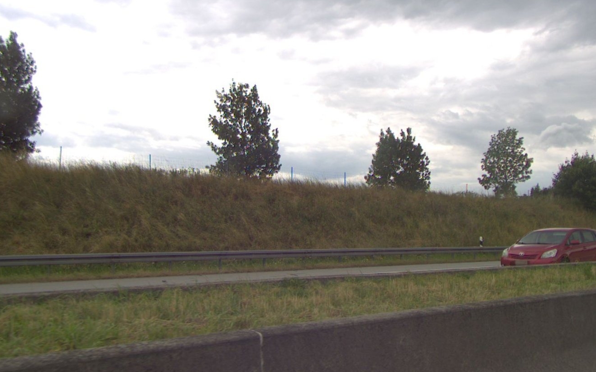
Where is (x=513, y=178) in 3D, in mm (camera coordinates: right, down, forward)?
(24337, -735, 53511)

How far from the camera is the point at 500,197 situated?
146 ft

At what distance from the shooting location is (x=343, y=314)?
297 centimetres

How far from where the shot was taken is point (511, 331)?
12.2 feet

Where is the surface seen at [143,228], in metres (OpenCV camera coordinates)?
(-7.11, 1.86, 19.80)

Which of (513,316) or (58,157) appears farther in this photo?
(58,157)

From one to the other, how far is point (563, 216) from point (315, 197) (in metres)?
29.1

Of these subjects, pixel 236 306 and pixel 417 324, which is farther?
pixel 236 306

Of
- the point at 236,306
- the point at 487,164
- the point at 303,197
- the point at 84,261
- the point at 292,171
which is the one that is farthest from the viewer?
the point at 487,164

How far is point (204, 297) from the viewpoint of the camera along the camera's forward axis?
3.71 metres

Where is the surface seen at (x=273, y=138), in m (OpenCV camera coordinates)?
(-1.85, -3.34, 33.23)

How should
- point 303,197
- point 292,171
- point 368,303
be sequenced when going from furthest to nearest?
point 292,171 > point 303,197 > point 368,303

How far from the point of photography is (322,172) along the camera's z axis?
3323 centimetres

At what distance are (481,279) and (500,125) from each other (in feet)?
170

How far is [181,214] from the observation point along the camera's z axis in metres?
21.4

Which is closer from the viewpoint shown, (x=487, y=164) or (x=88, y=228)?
(x=88, y=228)

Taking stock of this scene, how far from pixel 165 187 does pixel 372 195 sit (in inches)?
605

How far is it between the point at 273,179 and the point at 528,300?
27.1 m

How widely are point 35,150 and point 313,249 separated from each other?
14.8 meters

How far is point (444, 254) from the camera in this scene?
23.9 metres

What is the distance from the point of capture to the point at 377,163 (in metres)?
42.7

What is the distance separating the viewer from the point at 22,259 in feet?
41.6

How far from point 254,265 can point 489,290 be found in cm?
1307
